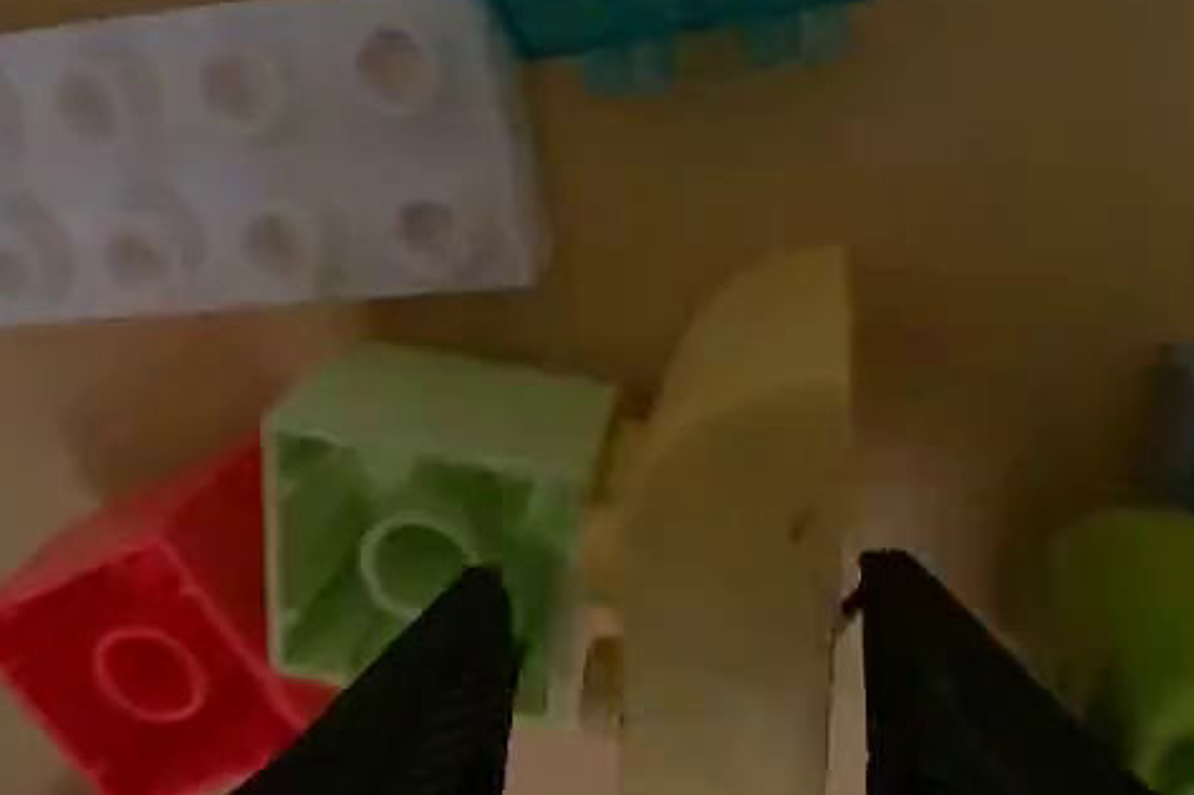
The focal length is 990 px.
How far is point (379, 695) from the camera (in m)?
0.067
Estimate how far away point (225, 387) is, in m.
0.122
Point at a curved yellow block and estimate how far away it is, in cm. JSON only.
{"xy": [728, 574], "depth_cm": 8.4}
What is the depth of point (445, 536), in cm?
9.7
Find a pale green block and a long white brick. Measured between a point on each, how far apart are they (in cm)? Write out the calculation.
Pale green block: at (425, 508), depth ≈ 9.5 cm
Long white brick: at (185, 157), depth ≈ 10.7 cm
Difference across the image ≈ 4.6 cm
Depth difference = 10.7 - 9.5 = 1.2 cm
Straight-line distance = √(difference across the image² + depth difference²) = √(4.6² + 1.2²) = 4.8 cm
